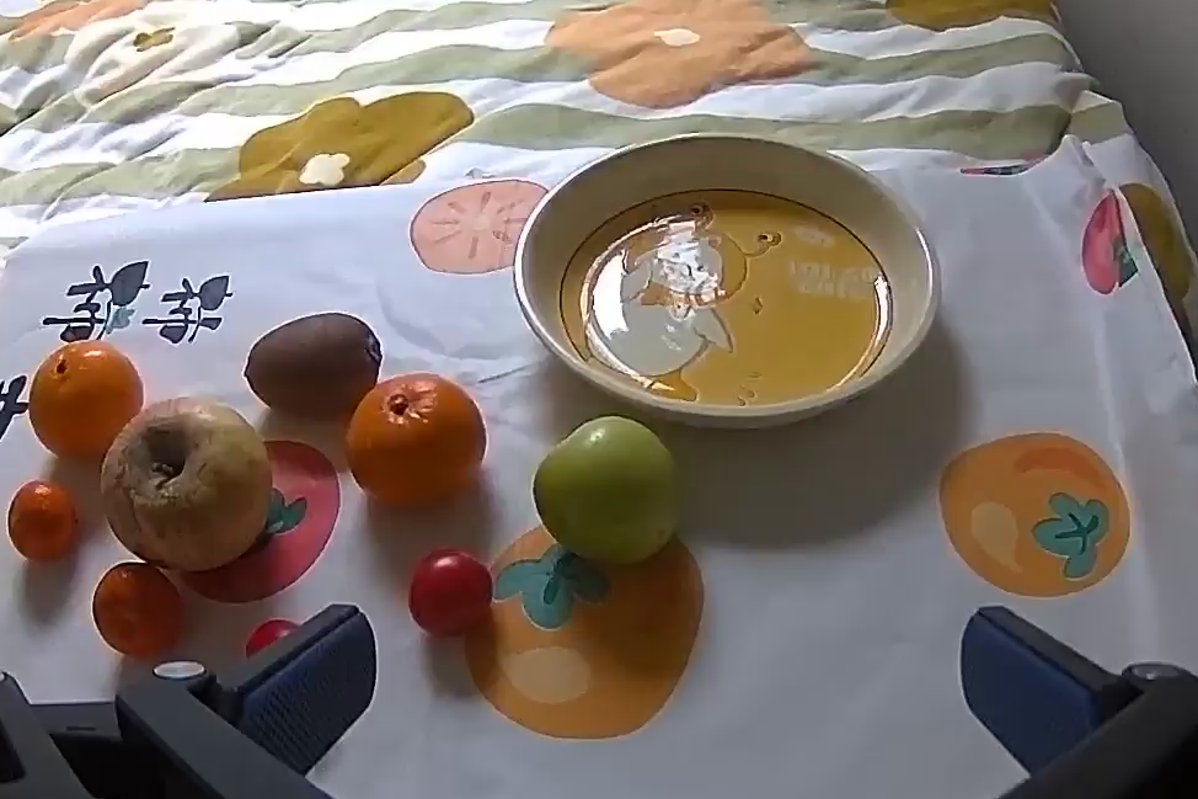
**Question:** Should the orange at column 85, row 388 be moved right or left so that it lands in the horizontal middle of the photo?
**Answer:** right

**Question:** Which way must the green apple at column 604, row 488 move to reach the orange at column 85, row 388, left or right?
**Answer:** left

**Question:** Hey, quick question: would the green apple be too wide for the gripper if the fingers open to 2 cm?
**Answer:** yep

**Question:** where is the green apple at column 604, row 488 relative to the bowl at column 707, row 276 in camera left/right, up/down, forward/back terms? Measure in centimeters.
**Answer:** 4.5 to the left, 9.4 down, 12.3 back

